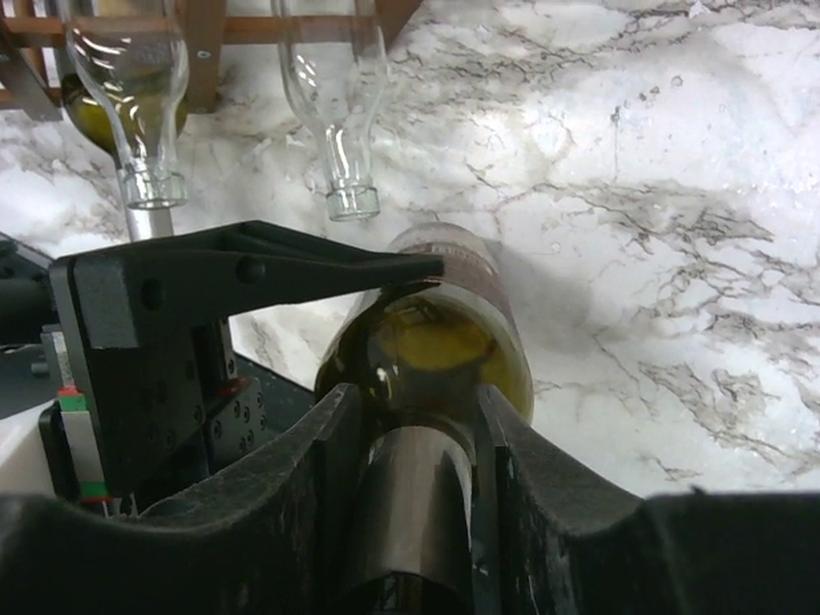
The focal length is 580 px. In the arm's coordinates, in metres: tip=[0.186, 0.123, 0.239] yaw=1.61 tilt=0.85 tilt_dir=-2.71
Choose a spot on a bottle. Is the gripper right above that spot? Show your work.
Bottle: pixel (427, 342)
Going straight down, the gripper lands at: (457, 377)
Error right in the picture ≈ -0.012 m
Error up in the picture ≈ 0.009 m
Picture right, in the arm's axes = (cos(yaw), sin(yaw)) = (cos(1.61), sin(1.61)) = (-0.039, 0.999)
Picture up, in the arm's axes = (-sin(yaw), cos(yaw)) = (-0.999, -0.039)
Move = error right · picture right + error up · picture up = -0.012 · (-0.039, 0.999) + 0.009 · (-0.999, -0.039) = (-0.009, -0.012) m
Target = tip + move = (0.186, 0.123) + (-0.009, -0.012) = (0.177, 0.111) m
Distance to move = √((-0.009)² + (-0.012)²) = 0.015 m
Lined up (within 0.02 m)? 0.015 < 0.02, so yes
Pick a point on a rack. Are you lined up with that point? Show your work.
Rack: pixel (8, 39)
Going straight down, the gripper lands at: (457, 377)
Error right in the picture ≈ -0.262 m
Error up in the picture ≈ 0.150 m
Picture right, in the arm's axes = (cos(yaw), sin(yaw)) = (cos(1.61), sin(1.61)) = (-0.039, 0.999)
Picture up, in the arm's axes = (-sin(yaw), cos(yaw)) = (-0.999, -0.039)
Move = error right · picture right + error up · picture up = -0.262 · (-0.039, 0.999) + 0.150 · (-0.999, -0.039) = (-0.140, -0.268) m
Target = tip + move = (0.186, 0.123) + (-0.140, -0.268) = (0.046, -0.145) m
Distance to move = √((-0.140)² + (-0.268)²) = 0.302 m
Lined up (within 0.02 m)? 0.302 ≥ 0.02, so no
